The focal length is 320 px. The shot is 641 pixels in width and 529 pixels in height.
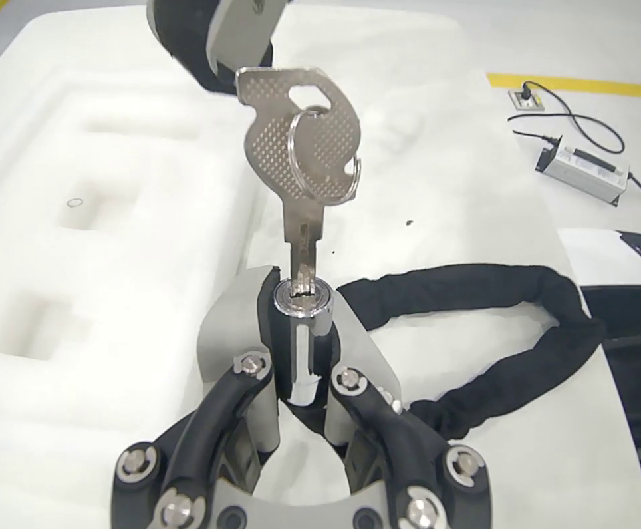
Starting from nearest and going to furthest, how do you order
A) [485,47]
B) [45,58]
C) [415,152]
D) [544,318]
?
[544,318] < [415,152] < [45,58] < [485,47]

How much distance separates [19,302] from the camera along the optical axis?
0.592 ft

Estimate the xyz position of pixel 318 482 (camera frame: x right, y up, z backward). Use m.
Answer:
(-0.001, -0.125, -0.170)

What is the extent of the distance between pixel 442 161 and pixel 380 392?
0.288 m

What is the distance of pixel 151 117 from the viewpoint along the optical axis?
272mm

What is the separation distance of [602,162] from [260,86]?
1461 mm

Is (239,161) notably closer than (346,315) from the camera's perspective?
No

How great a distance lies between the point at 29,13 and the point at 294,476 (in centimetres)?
289.5

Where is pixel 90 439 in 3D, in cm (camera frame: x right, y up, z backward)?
(-11.3, -8.5, -13.8)

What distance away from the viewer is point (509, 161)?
0.324m

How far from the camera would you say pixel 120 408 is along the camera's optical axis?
148 millimetres

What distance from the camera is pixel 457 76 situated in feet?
1.286

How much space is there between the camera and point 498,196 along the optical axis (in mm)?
299

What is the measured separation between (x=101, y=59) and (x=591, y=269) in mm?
777

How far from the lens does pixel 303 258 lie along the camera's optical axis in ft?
0.327

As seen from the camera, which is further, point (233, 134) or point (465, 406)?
point (233, 134)

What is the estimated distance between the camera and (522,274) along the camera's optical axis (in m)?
0.238

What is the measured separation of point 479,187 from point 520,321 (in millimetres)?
131

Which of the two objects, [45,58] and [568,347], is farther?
[45,58]

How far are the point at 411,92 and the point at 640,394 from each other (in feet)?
1.887

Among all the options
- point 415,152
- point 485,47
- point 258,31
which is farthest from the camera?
point 485,47

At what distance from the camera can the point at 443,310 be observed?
0.233 meters

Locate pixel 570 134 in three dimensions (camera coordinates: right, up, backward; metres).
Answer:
(0.979, 0.511, -1.300)
